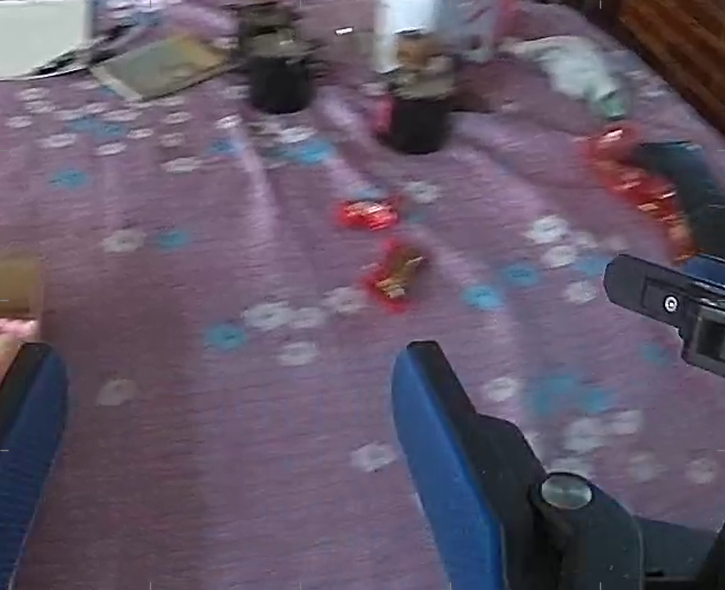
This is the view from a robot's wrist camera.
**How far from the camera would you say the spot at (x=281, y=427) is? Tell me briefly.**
It's roughly 364 millimeters from the lens.

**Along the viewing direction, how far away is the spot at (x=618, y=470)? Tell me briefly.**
The camera is 369 millimeters from the spot at (x=618, y=470).

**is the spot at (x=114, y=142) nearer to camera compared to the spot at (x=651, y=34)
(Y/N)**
Y

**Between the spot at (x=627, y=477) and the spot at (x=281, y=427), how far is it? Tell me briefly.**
About 196 millimeters.

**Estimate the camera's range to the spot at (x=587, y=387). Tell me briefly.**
Depth: 413 millimeters.

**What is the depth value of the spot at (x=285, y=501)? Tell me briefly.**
Estimated at 334 millimeters.

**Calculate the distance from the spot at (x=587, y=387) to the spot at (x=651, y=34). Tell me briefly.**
approx 1254 millimeters

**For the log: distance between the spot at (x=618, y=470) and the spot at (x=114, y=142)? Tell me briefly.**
I get 440 millimeters.

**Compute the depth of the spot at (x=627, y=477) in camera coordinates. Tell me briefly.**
366 millimeters or so.

